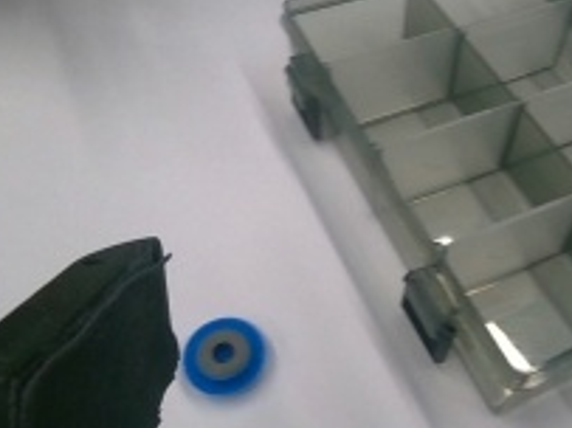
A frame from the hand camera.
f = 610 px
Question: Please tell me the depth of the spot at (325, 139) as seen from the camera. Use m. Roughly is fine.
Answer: 0.28

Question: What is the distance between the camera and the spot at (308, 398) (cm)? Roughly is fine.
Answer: 21

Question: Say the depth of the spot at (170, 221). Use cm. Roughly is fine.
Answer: 26

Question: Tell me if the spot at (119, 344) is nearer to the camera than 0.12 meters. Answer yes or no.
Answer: yes

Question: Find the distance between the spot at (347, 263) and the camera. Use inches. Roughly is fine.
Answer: 9

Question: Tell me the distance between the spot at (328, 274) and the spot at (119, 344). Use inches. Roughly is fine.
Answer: 6

